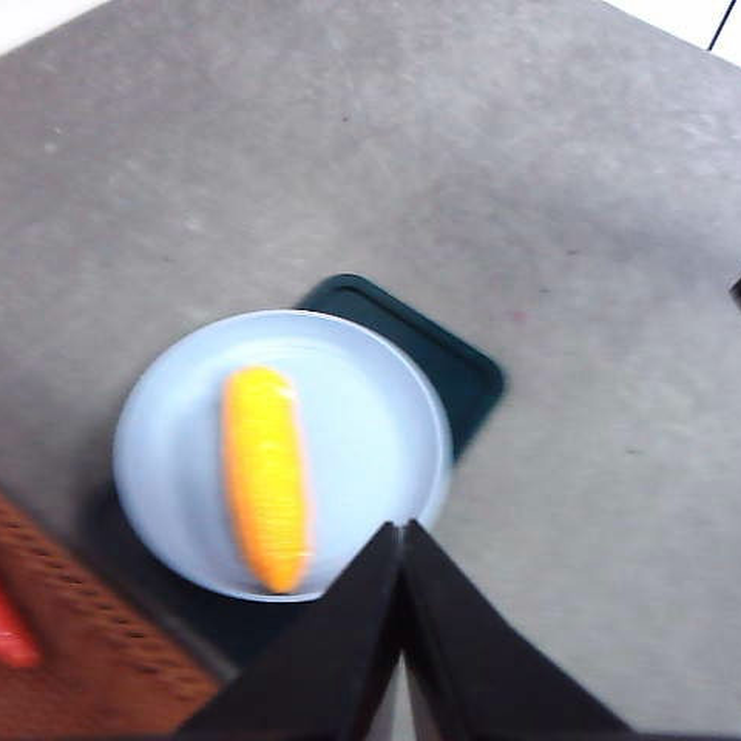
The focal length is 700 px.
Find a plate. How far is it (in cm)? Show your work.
Location: (371, 416)
Endpoints: (140, 535), (414, 365)
Size in pixels = √((414 - 140)² + (535 - 365)²) = 322 px
True size ≈ 20.3 cm
Depth = focal length × true size / size in pixels = 700 × 20.3 / 322 = 44.1 cm
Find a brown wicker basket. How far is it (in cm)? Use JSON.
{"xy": [115, 678], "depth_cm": 35.1}
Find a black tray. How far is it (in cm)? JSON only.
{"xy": [227, 632], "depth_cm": 40.4}
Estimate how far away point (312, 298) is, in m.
0.541
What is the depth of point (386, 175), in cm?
63.1
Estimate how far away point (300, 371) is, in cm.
50.1
